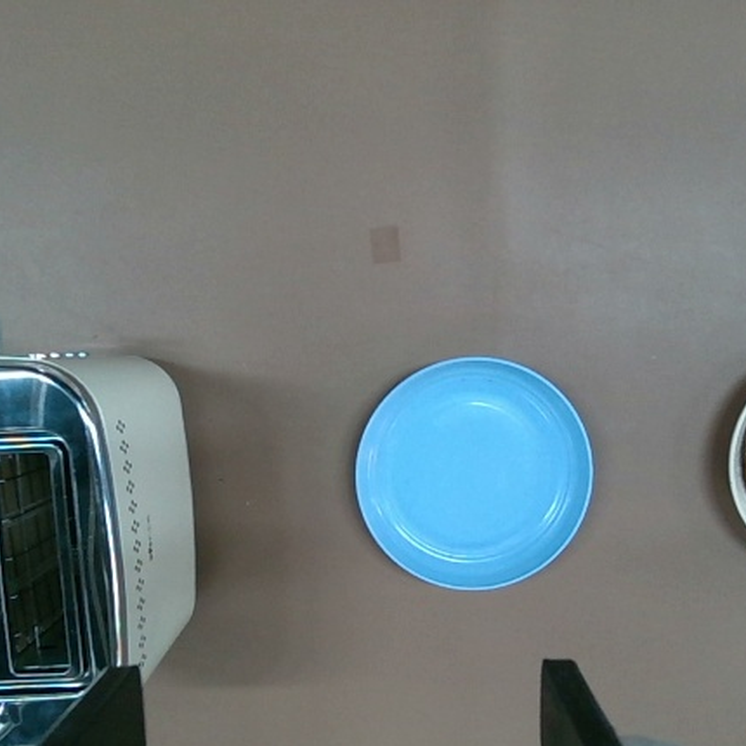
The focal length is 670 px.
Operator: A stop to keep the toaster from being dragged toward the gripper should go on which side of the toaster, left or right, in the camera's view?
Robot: right
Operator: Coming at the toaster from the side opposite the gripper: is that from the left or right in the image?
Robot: left
